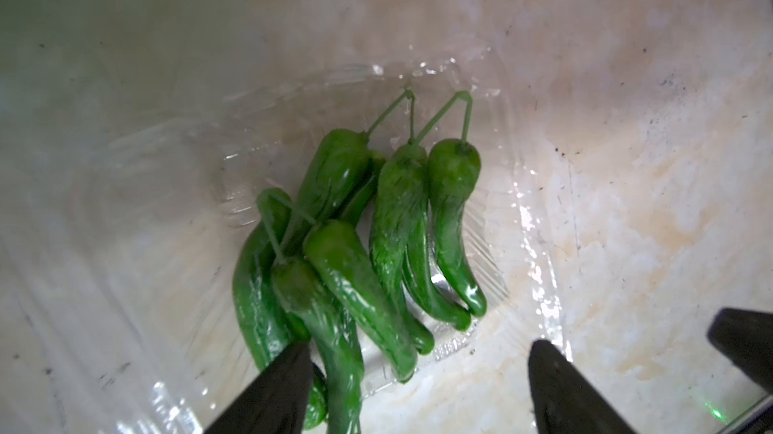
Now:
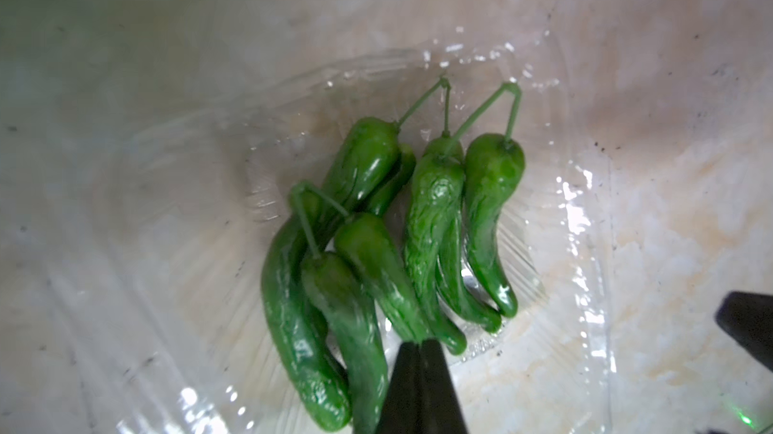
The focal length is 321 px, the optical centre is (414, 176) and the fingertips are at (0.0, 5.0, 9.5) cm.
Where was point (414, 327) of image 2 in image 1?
[381, 331]
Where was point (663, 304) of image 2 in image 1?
[628, 300]
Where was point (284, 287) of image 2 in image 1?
[256, 289]
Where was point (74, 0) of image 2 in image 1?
[54, 20]
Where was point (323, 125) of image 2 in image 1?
[296, 134]
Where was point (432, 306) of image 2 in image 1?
[399, 306]
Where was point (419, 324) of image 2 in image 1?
[386, 328]
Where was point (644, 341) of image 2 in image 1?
[611, 337]
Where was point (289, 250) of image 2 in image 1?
[260, 254]
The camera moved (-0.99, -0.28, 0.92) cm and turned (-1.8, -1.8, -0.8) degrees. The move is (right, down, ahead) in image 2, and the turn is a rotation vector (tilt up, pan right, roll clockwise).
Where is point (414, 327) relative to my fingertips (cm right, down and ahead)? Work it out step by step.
In image 1: (381, 331)
Lens distortion: small
Corrected for the turn = (381, 331) rotated by (1.8, 1.8, 0.8) degrees = (390, 318)
Parallax in x = 390 - 414 = -24 px
Pixels from centre = 390 - 414 = -24 px
Depth = (focal length · move right - pixels from centre · move ahead) / parallax = (321 · (-0.99) - (-24) · 0.92) / (-24) = (-317.79 - (-22.08)) / (-24) = -295.71 / (-24) = 12.3 cm
Right of the camera ≈ 0.0 cm
Down from the camera ≈ 5.4 cm
From the fingertips = (right, down, depth) - fingertips = (0.0, 5.4, 12.3) - (0.0, 5.0, 9.5) = (0.0, 0.4, 2.8) cm
Between the fingers? no
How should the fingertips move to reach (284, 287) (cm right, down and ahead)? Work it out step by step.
In image 1: (256, 289)
Lens distortion: small
Corrected for the turn = (256, 289) rotated by (1.8, 1.8, 0.8) degrees = (268, 274)
Parallax in x = 268 - 284 = -16 px
Pixels from centre = 268 - 414 = -146 px
Depth = (focal length · move right - pixels from centre · move ahead) / parallax = (321 · (-0.99) - (-146) · 0.92) / (-16) = (-317.79 - (-134.32)) / (-16) = -183.47 / (-16) = 11.5 cm
Right of the camera ≈ -4.7 cm
Down from the camera ≈ 3.7 cm
From the fingertips = (right, down, depth) - fingertips = (-4.7, 3.7, 11.5) - (0.0, 5.0, 9.5) = (-4.7, -1.3, 2.0) cm
Between the fingers? no
